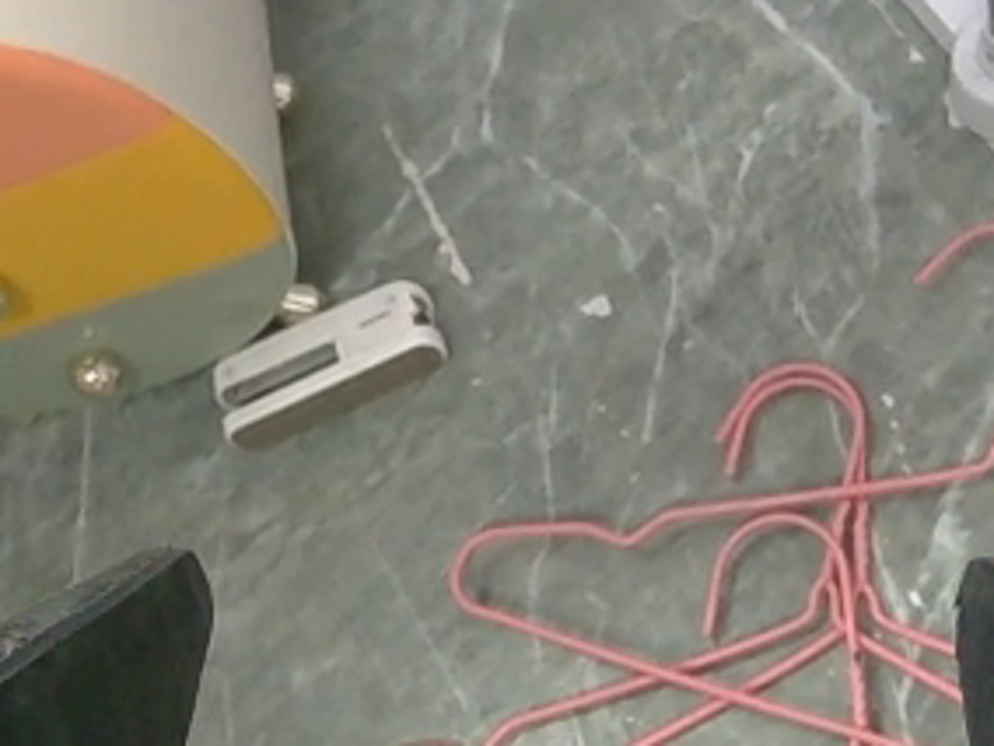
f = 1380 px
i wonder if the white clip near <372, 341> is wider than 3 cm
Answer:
yes
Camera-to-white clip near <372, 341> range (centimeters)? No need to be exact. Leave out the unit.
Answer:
60
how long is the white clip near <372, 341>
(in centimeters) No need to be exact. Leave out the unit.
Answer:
10
